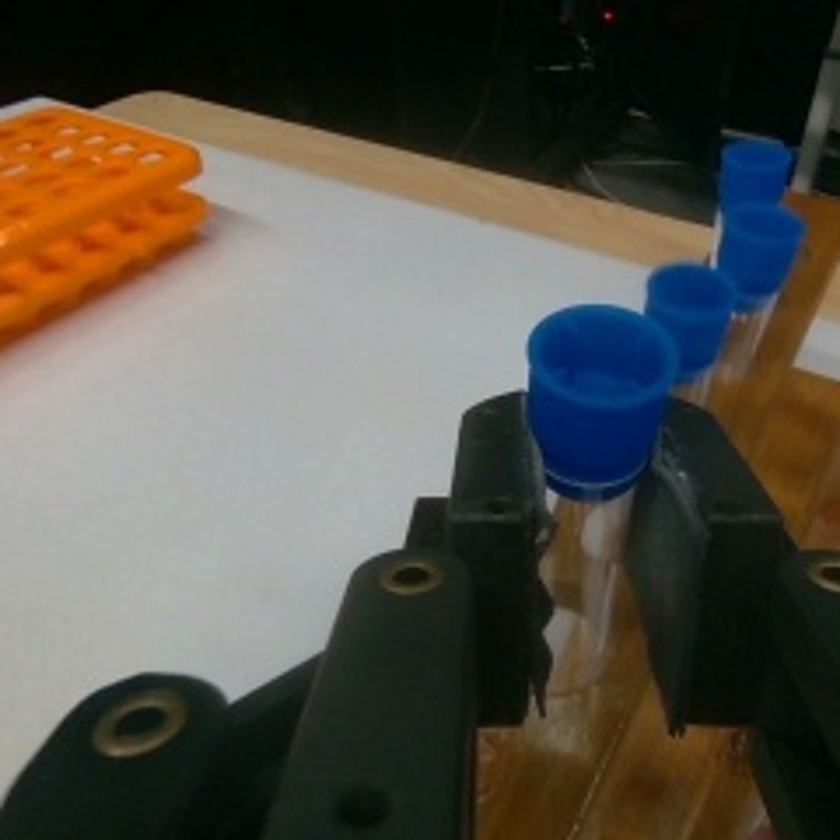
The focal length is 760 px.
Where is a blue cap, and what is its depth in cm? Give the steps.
Position in the image: (603, 355)
Endpoints: (602, 306), (602, 498)
Size in pixels = 498 - 306 = 192 px
Physical size ~ 2.2 cm
Distance from the camera = focal length * physical size / size in pixels = 760 * 2.2 / 192 = 8.7 cm
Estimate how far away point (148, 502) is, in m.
0.267
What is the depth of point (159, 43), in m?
1.391
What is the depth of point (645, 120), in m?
2.104
